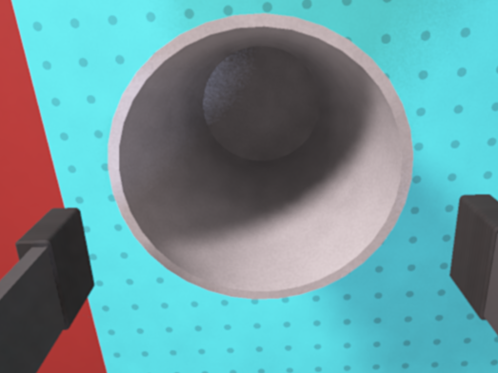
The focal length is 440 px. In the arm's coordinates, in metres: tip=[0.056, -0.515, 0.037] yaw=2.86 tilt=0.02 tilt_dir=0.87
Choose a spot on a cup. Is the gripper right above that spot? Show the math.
Cup: pixel (260, 156)
Going straight down, the gripper lands at: (266, 134)
Error right in the image: about -0.003 m
Error up in the image: about -0.010 m
Image right, in the arm's axes = (cos(yaw), sin(yaw)) = (cos(2.86), sin(2.86)) = (-0.961, 0.278)
Image up, in the arm's axes = (-sin(yaw), cos(yaw)) = (-0.278, -0.961)
Move = error right * image right + error up * image up = -0.003 * (-0.961, 0.278) + (-0.010) * (-0.278, -0.961) = (0.006, 0.009) m
Target = tip + move = (0.056, -0.515) + (0.006, 0.009) = (0.062, -0.506) m
Length of the move = sqrt(0.006^2 + 0.009^2) = 0.011 m
Lined up (within 0.02 m)? 0.011 < 0.02, so yes
